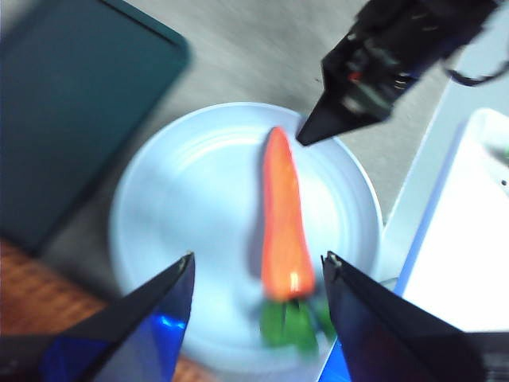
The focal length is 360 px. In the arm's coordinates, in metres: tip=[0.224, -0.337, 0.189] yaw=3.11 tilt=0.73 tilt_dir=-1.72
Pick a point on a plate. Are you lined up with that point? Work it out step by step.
Plate: pixel (182, 199)
Spot straight below the gripper: (237, 301)
Gap right in the picture ≈ -0.051 m
Gap up in the picture ≈ 0.084 m
Picture right, in the arm's axes = (cos(yaw), sin(yaw)) = (cos(3.11), sin(3.11)) = (-1.000, 0.032)
Picture up, in the arm's axes = (-sin(yaw), cos(yaw)) = (-0.032, -1.000)
Move = gap right · picture right + gap up · picture up = -0.051 · (-1.000, 0.032) + 0.084 · (-0.032, -1.000) = (0.048, -0.086) m
Target = tip + move = (0.224, -0.337) + (0.048, -0.086) = (0.272, -0.423) m
Length of the move = √(0.048² + (-0.086)²) = 0.098 m
Lined up (within 0.02 m)? 0.098 ≥ 0.02, so no
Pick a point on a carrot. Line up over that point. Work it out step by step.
Carrot: pixel (284, 222)
Spot straight below the gripper: (237, 301)
Gap right in the picture ≈ 0.035 m
Gap up in the picture ≈ 0.059 m
Picture right, in the arm's axes = (cos(yaw), sin(yaw)) = (cos(3.11), sin(3.11)) = (-1.000, 0.032)
Picture up, in the arm's axes = (-sin(yaw), cos(yaw)) = (-0.032, -1.000)
Move = gap right · picture right + gap up · picture up = 0.035 · (-1.000, 0.032) + 0.059 · (-0.032, -1.000) = (-0.037, -0.058) m
Target = tip + move = (0.224, -0.337) + (-0.037, -0.058) = (0.187, -0.395) m
Length of the move = √((-0.037)² + (-0.058)²) = 0.069 m
Already lined up (within 0.02 m)? 0.069 ≥ 0.02, so no
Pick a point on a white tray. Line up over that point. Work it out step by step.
White tray: pixel (478, 239)
Spot straight below the gripper: (237, 301)
Gap right in the picture ≈ 0.229 m
Gap up in the picture ≈ 0.060 m
Picture right, in the arm's axes = (cos(yaw), sin(yaw)) = (cos(3.11), sin(3.11)) = (-1.000, 0.032)
Picture up, in the arm's axes = (-sin(yaw), cos(yaw)) = (-0.032, -1.000)
Move = gap right · picture right + gap up · picture up = 0.229 · (-1.000, 0.032) + 0.060 · (-0.032, -1.000) = (-0.231, -0.053) m
Target = tip + move = (0.224, -0.337) + (-0.231, -0.053) = (-0.007, -0.390) m
Length of the move = √((-0.231)² + (-0.053)²) = 0.237 m
Already lined up (within 0.02 m)? 0.237 ≥ 0.02, so no
